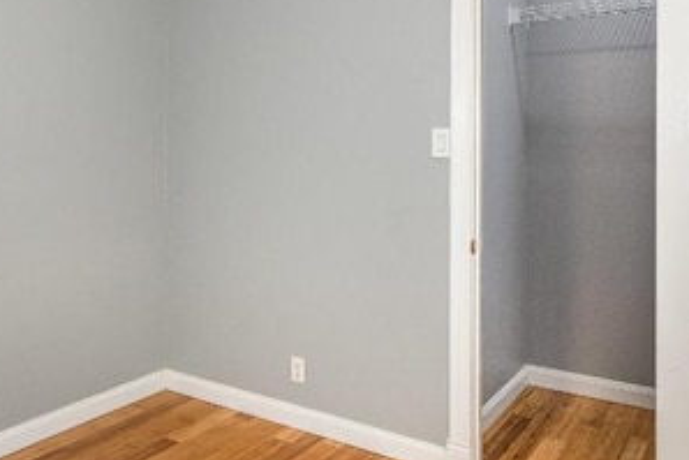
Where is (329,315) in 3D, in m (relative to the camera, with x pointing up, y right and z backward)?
(-0.39, -0.09, -3.43)

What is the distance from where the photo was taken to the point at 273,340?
3.60 meters

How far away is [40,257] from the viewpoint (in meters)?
3.09

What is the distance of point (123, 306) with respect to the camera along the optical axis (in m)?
3.61

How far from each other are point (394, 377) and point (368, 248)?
1.90 ft

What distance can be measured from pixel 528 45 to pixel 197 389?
2753mm

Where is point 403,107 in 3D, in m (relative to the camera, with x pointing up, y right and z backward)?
(0.55, 0.24, -3.12)

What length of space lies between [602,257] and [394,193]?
163 centimetres

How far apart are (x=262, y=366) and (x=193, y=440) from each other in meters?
0.52

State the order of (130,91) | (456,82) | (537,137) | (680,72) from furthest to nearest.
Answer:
(537,137) > (130,91) > (456,82) > (680,72)

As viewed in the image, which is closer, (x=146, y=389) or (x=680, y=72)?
(x=680, y=72)

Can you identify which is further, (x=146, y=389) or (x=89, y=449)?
(x=146, y=389)

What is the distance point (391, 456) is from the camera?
3299 millimetres

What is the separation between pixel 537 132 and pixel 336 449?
2192mm

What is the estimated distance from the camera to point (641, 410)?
4.12m

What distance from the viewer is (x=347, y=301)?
3.37 meters

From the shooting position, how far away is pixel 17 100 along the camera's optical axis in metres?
2.89

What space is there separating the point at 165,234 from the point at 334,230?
106cm

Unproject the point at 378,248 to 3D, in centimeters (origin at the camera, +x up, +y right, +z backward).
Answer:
(-7, 13, -326)

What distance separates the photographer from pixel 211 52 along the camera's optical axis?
3.58m

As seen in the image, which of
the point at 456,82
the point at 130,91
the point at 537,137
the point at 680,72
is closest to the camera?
the point at 680,72

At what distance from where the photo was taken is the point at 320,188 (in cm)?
338
